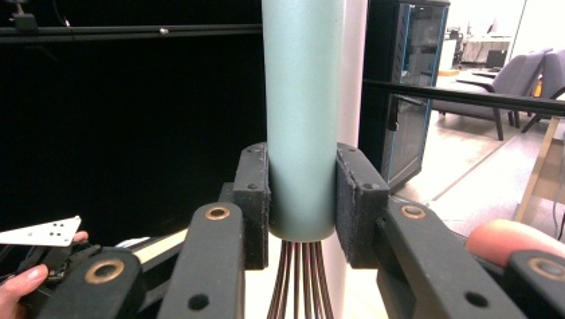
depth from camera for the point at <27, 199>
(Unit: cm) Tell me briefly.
From where the picture was taken, the point at <27, 199> is about 92.4 centimetres away.
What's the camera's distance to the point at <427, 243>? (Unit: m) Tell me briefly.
The camera sees the point at <427, 243> at a depth of 0.062 metres.
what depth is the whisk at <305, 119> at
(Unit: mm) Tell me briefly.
The depth of the whisk at <305, 119> is 86 millimetres.
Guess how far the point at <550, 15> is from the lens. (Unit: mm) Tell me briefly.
From where the picture was taken, the point at <550, 15> is about 3099 millimetres away.
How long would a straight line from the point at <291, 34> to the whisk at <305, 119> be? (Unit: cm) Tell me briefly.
The real-world distance between the point at <291, 34> and the whisk at <305, 119> is approximately 2.4 centimetres.
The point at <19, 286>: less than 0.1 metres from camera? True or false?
False.
